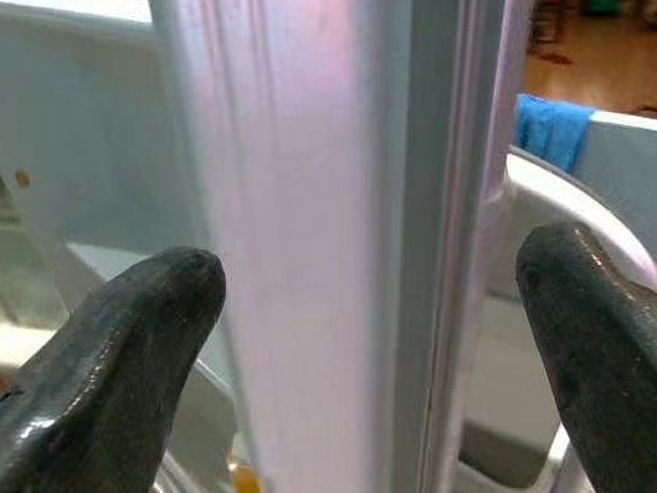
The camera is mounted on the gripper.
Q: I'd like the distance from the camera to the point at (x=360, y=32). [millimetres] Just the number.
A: 139
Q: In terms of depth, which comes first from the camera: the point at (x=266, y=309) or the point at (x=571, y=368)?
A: point at (x=571, y=368)
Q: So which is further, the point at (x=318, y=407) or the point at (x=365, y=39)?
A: point at (x=318, y=407)
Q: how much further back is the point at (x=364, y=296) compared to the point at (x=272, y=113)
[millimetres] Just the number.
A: 39
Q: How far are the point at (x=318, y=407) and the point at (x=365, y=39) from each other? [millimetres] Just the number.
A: 146
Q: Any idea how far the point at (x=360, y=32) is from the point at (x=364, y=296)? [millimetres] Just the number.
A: 92
